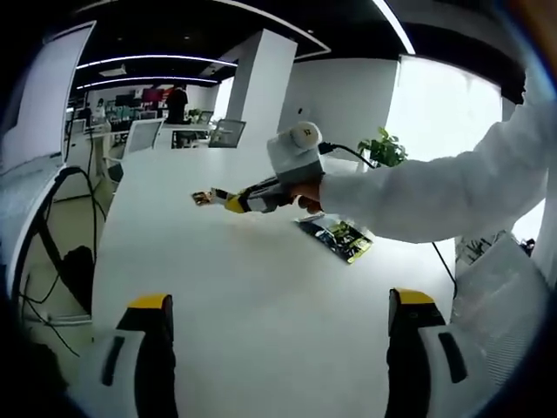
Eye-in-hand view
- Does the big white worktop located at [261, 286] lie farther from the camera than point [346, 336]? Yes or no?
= yes
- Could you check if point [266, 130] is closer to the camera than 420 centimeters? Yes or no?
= yes
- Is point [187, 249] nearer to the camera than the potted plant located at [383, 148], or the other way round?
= point [187, 249]
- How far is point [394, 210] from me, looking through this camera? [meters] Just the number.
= 0.183
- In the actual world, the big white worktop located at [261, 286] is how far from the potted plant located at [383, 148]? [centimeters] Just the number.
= 112.5
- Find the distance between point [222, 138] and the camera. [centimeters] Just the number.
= 208.2
